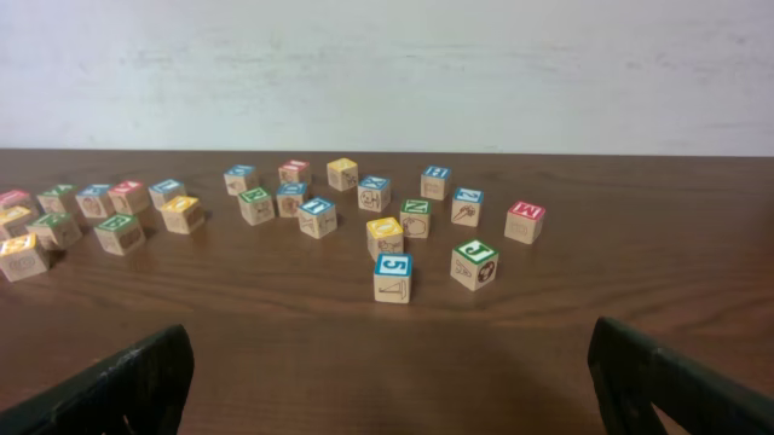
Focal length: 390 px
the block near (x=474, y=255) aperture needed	4.7 cm
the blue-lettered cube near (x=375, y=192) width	3.7 cm
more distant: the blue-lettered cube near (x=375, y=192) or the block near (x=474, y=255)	The blue-lettered cube
